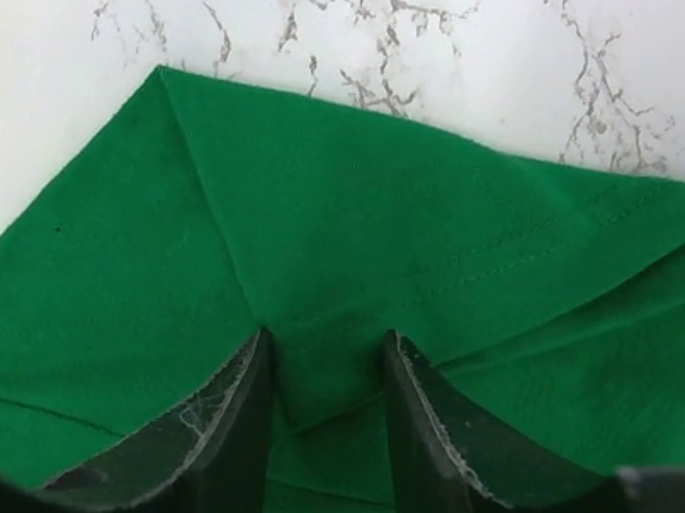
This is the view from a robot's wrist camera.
L/R of the cloth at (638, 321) w.r.t. gripper = right
the cloth distance along gripper axis = 7 mm
